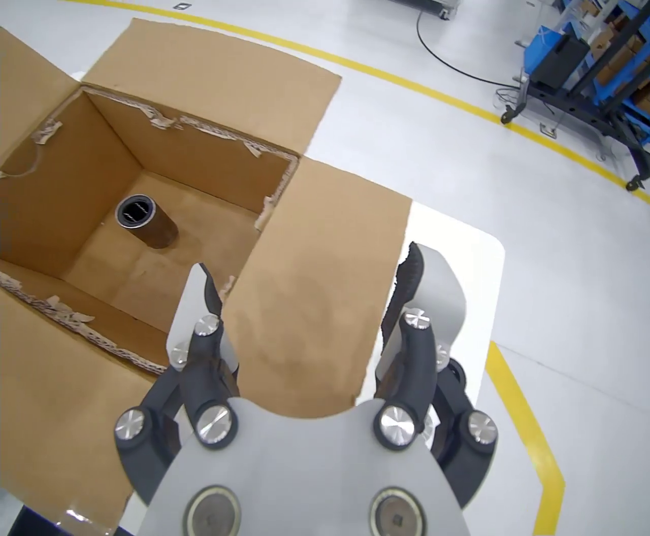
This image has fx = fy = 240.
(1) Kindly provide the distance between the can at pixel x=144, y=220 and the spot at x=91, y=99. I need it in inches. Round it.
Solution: 7 in
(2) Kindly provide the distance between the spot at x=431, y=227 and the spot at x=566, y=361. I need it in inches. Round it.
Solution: 43 in
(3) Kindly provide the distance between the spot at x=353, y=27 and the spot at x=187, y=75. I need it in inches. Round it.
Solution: 83 in
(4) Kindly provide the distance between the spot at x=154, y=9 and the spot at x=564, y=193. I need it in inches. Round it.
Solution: 120 in
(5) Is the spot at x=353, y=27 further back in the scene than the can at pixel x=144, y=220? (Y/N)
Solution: Y
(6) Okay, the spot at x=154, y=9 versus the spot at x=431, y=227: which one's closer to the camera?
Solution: the spot at x=431, y=227
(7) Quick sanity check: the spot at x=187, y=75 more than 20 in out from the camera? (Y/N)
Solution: N
